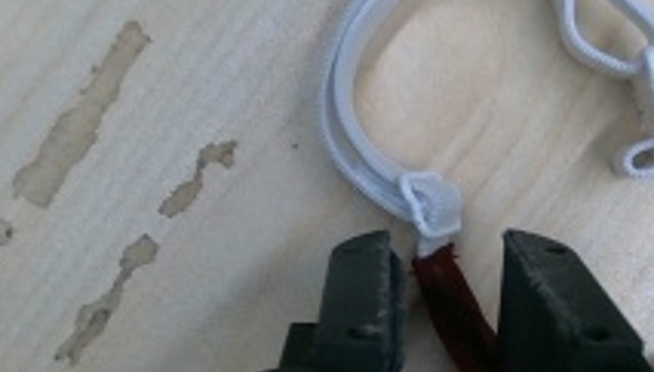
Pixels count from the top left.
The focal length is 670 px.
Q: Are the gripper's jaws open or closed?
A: The gripper's jaws are open, with a gap between them.
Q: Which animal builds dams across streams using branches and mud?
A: a beaver
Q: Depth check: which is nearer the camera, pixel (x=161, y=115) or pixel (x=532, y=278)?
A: pixel (x=532, y=278)
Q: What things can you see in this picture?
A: There is a pale looped cord, a dark red strip joined to it, two dark gripper jaws and a light wood-look surface with worn patches.
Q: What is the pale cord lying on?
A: a light wood-look surface
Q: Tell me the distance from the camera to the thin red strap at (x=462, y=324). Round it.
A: 11 centimeters
